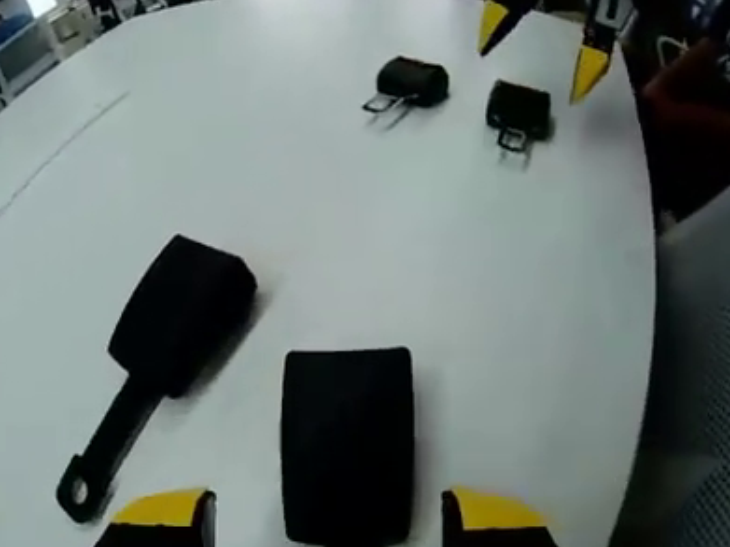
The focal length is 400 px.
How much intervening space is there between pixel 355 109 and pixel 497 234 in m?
0.151

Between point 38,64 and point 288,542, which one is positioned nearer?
point 288,542

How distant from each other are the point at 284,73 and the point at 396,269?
24.7cm

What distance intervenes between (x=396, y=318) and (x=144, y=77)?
43.1 cm

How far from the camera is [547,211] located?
21.5 centimetres

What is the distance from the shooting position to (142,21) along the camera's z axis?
60.3 centimetres

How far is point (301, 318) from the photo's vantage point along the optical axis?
0.600 feet

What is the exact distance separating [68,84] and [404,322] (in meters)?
0.639

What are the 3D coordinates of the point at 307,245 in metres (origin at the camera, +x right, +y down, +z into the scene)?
(-0.030, -0.015, 0.208)

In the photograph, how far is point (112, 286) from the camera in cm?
20.1

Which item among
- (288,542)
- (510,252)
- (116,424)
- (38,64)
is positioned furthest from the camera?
(38,64)

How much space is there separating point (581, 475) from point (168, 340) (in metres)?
0.186

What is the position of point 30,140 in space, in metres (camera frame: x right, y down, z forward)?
(-0.415, -0.180, 0.348)

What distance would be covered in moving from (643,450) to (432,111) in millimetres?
257

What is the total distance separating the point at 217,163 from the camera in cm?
25.8

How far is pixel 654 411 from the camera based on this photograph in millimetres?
145

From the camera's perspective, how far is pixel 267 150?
0.855ft

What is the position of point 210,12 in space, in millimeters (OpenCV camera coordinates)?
(-249, -457, 534)

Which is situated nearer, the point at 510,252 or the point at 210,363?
the point at 210,363

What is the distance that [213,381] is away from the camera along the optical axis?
0.166 meters

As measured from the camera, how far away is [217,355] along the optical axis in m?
0.173

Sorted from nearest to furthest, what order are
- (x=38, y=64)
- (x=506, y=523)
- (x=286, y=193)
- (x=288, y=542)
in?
(x=506, y=523) → (x=288, y=542) → (x=286, y=193) → (x=38, y=64)
